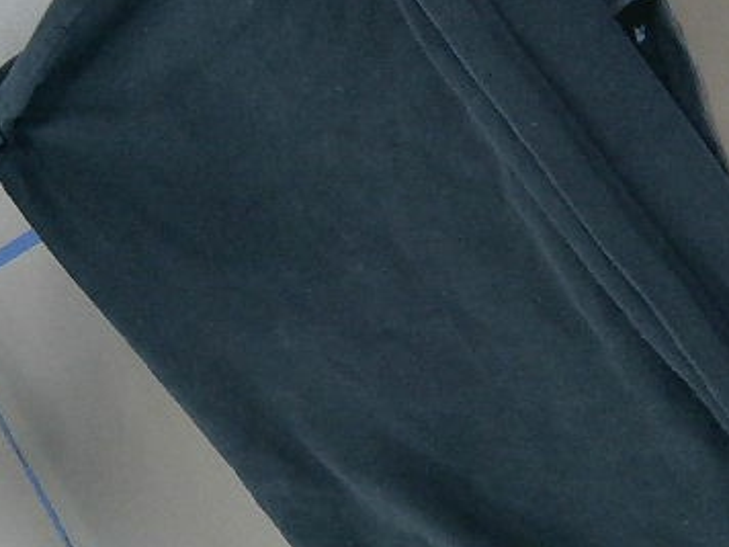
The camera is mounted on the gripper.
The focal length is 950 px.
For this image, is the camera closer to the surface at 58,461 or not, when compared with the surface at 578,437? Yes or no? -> no
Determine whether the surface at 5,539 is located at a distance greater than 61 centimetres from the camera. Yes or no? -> yes
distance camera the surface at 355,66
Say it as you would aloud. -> forty-two centimetres
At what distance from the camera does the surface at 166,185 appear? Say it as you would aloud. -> fifty-one centimetres
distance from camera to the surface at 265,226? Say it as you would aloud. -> forty-eight centimetres
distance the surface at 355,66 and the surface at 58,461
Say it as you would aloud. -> forty-one centimetres
